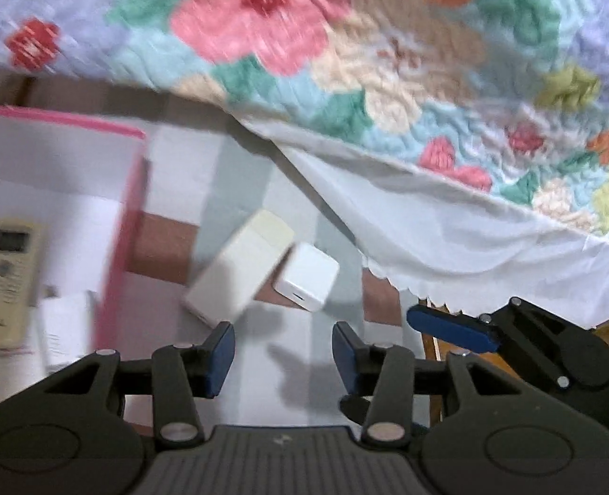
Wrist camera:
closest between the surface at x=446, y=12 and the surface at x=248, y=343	the surface at x=446, y=12
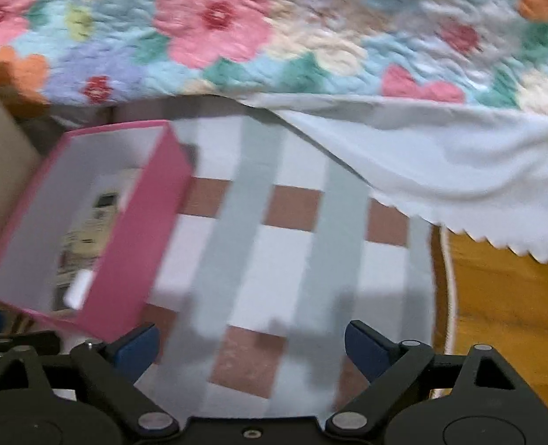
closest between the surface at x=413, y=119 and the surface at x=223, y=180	the surface at x=413, y=119
